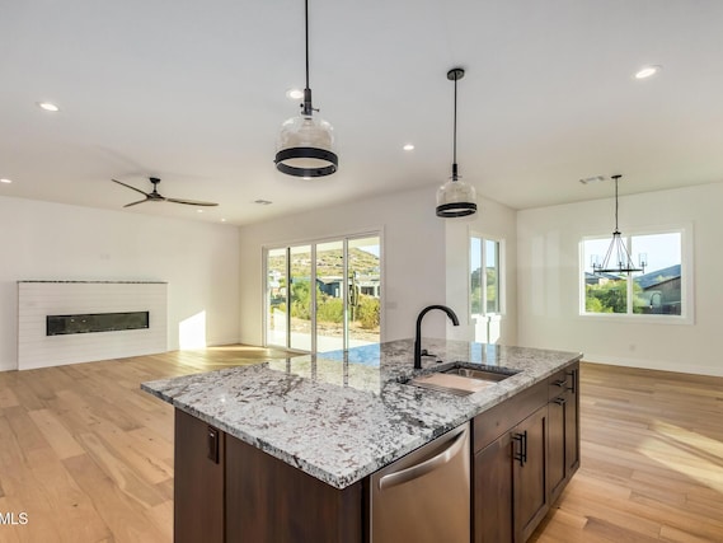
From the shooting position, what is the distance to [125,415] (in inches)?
148

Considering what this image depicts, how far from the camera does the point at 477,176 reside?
5.05m

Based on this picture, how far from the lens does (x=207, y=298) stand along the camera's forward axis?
8.27 metres

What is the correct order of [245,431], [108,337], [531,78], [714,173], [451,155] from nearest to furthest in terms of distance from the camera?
1. [245,431]
2. [531,78]
3. [451,155]
4. [714,173]
5. [108,337]

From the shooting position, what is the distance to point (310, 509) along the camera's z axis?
3.49 feet

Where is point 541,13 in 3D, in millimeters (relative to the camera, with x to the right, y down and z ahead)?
(928, -1334, 2049)

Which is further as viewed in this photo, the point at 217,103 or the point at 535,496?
the point at 217,103

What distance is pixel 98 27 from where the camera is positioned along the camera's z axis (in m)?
2.04

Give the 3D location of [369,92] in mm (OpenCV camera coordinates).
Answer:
(50, -1298, 2814)

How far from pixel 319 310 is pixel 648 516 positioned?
5.39 meters

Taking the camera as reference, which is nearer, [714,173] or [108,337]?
[714,173]

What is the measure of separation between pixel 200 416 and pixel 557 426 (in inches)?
77.6

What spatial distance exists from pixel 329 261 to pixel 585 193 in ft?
13.8

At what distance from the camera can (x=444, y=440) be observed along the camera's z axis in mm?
1313

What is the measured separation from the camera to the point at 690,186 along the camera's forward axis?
587 cm

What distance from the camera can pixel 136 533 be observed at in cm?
204

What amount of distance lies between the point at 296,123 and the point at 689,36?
2314 millimetres

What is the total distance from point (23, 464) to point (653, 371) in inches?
296

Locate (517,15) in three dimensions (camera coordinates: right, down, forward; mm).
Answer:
(812, -1335, 2065)

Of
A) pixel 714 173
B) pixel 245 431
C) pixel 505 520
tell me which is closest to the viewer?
pixel 245 431

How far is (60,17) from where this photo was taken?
1.95m

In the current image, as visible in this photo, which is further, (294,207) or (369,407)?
(294,207)

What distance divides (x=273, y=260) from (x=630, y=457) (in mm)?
6603
